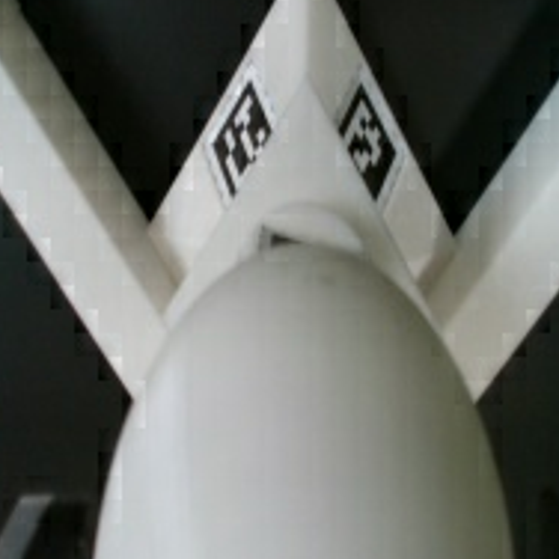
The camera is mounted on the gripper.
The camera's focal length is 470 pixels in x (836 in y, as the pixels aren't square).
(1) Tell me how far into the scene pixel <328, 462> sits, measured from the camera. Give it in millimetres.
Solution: I'd estimate 59 mm.
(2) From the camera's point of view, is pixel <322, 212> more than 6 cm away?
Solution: yes
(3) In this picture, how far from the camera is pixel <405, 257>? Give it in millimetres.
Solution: Approximately 175 mm.
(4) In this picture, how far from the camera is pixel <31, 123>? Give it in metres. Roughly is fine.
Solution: Looks like 0.16 m.
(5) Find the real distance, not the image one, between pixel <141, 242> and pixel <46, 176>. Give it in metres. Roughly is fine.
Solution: Around 0.03 m.
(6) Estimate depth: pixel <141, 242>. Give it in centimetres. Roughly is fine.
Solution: About 18 cm from the camera.
